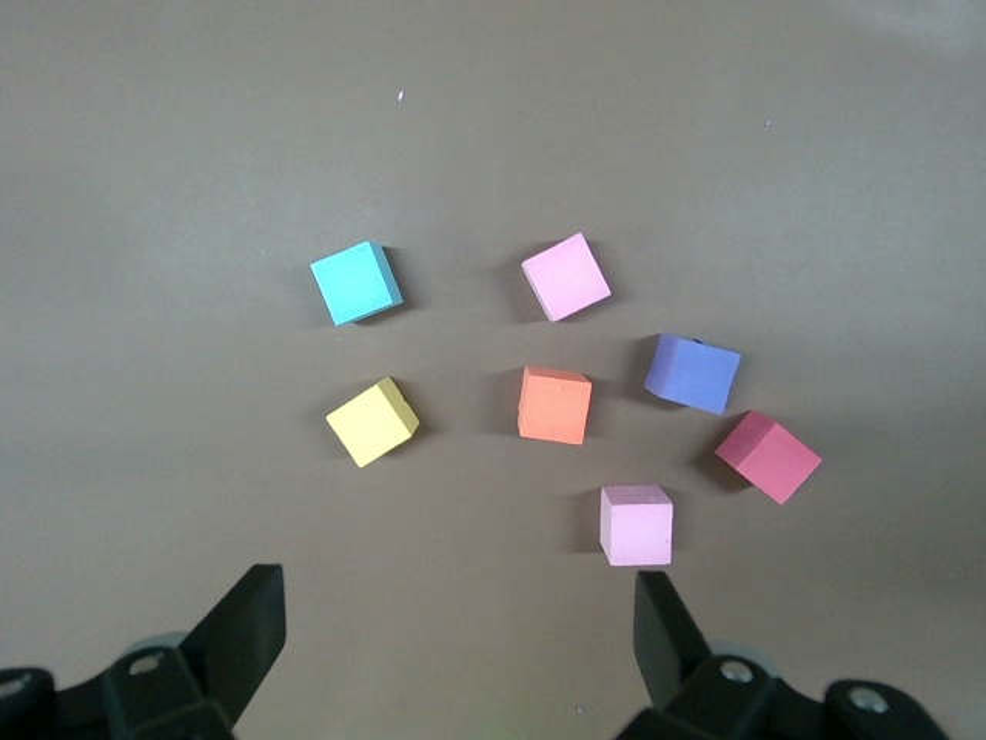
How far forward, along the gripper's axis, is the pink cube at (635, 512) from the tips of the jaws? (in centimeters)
40.6 cm
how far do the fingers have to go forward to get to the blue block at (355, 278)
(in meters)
0.393 m
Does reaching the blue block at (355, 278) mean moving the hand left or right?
Left
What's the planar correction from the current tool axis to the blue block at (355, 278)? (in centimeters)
Left by 12.1 cm / up by 11.8 cm
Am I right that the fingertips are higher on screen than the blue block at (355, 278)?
No
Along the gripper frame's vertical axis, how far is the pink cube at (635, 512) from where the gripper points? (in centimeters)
Down by 10.5 cm
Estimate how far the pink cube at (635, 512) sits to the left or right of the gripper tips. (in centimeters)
Right by 14.3 cm
